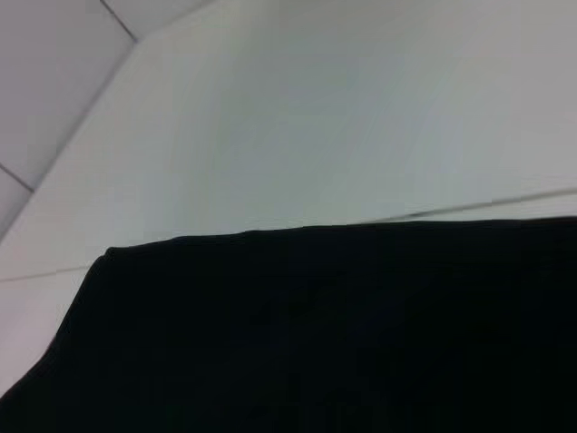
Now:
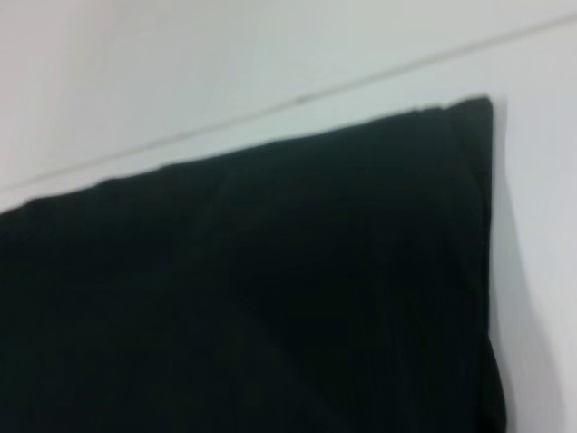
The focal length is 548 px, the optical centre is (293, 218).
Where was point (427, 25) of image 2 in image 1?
[552, 143]
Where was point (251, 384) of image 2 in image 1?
out of view
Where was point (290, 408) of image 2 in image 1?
out of view
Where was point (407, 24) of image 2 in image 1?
[530, 139]
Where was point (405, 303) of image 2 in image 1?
out of view
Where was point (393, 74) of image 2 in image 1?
[515, 191]
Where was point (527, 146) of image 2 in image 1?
out of view
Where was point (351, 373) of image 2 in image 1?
out of view
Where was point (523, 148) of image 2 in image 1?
out of view
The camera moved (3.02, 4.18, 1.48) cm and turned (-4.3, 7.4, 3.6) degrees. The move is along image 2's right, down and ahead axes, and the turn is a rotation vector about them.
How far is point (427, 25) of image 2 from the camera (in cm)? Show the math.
Same point in image 1: (552, 143)
Lens distortion: small
Without the rotation = (552, 143) rotated by (4.3, -7.4, -3.6) degrees = (467, 92)
Parallax in y = 92 - 25 = 67 px
Pixels from centre = 92 - 218 = -126 px
Depth = (focal length × move down - pixels from centre × move ahead) / parallax = (548 × 4.18 - (-126) × 1.48) / 67 = (2290.64 - (-186.48)) / 67 = 2477.12 / 67 = 37.0 cm
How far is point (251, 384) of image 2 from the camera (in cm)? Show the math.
Same point in image 1: out of view, so can't triangulate
Estimated depth ≈ 29.6 cm
